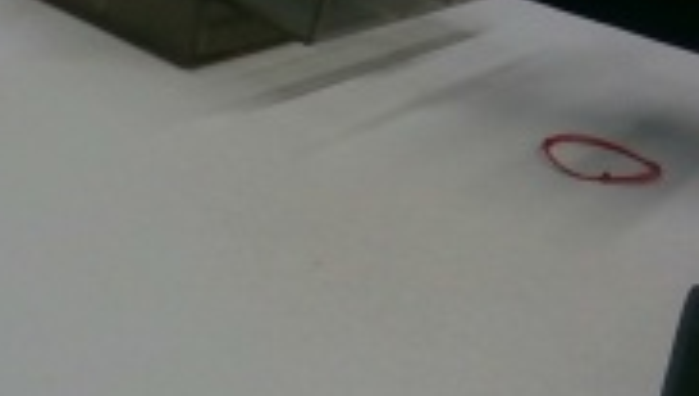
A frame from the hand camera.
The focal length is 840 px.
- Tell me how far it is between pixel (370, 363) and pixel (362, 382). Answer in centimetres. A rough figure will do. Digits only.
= 1
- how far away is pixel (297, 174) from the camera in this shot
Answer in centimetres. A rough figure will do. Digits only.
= 34
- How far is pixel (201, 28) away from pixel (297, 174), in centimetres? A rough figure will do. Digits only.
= 11
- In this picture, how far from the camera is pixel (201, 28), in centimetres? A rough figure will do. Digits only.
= 40
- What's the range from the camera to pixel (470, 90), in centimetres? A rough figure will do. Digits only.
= 47
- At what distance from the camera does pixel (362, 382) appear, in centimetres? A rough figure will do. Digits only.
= 24
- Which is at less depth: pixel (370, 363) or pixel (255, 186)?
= pixel (370, 363)
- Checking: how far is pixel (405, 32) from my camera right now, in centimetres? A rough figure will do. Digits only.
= 53
